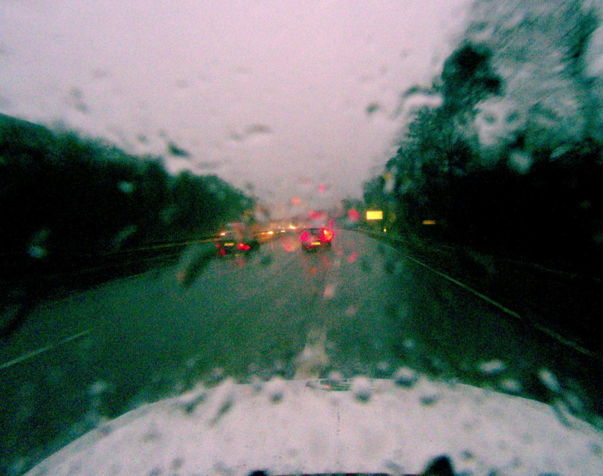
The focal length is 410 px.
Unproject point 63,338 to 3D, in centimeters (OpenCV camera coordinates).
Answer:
(-343, 143, 640)

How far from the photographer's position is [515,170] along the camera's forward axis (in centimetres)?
3028

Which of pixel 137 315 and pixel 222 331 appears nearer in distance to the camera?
pixel 222 331

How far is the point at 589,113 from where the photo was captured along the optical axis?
1608 cm

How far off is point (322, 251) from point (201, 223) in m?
6.45

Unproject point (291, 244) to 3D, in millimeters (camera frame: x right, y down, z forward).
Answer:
(-494, 319, 22475)

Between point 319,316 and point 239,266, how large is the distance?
46.5 ft

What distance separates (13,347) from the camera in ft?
20.1

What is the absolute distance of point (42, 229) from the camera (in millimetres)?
39005

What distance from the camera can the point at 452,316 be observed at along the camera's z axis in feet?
22.4

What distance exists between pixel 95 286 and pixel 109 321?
6.54m

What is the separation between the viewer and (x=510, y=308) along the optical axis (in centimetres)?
711

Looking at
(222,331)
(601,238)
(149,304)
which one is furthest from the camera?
(601,238)

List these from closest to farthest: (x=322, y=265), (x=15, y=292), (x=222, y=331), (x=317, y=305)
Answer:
(x=222, y=331) < (x=317, y=305) < (x=15, y=292) < (x=322, y=265)

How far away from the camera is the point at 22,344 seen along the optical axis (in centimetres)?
632

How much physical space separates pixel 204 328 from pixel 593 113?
698 inches

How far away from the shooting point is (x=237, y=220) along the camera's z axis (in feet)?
67.7

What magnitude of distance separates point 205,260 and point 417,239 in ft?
89.3

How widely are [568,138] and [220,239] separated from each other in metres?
15.6

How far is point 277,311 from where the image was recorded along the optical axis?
7375 mm

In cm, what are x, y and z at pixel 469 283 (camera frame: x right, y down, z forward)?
(443, 117, 1064)

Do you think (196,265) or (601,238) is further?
(196,265)
